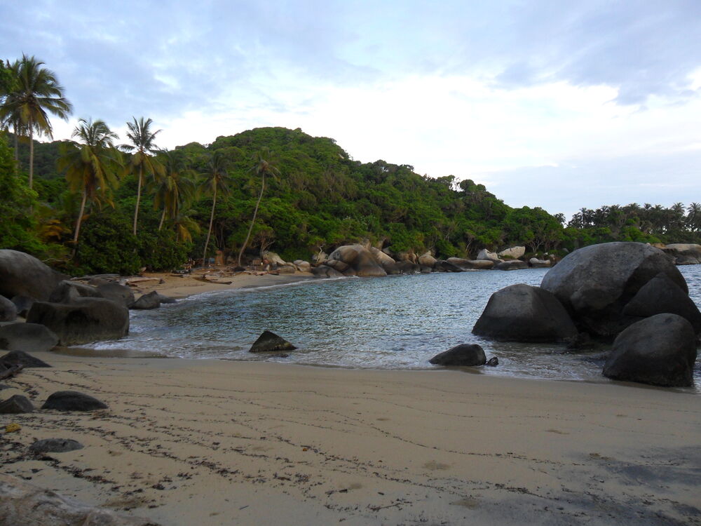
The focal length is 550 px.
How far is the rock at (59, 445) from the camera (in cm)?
450.0
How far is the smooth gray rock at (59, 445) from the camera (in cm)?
450.0
